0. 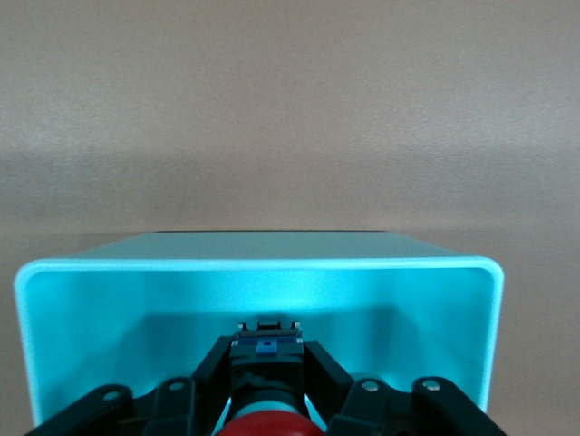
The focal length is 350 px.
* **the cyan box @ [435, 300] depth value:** 14.0 cm
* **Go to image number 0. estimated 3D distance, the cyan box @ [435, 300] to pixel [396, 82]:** 9.9 cm
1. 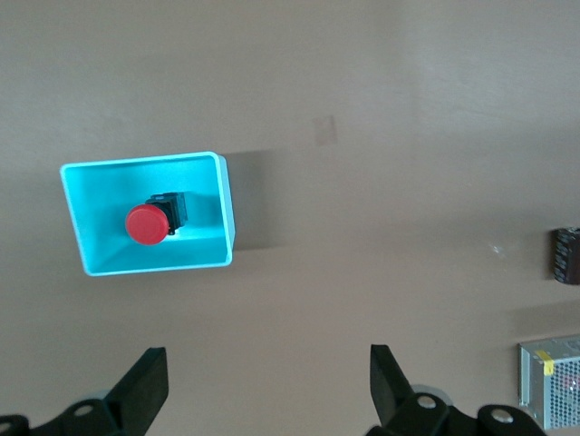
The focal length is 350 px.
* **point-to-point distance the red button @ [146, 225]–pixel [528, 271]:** 43.2 cm
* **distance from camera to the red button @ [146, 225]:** 31.9 cm
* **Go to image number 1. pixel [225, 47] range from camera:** 35.4 cm
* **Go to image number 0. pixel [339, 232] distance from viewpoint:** 16.9 cm
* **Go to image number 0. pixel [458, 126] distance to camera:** 16.7 cm
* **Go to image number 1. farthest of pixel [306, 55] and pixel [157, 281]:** pixel [157, 281]
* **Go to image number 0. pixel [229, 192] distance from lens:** 16.6 cm
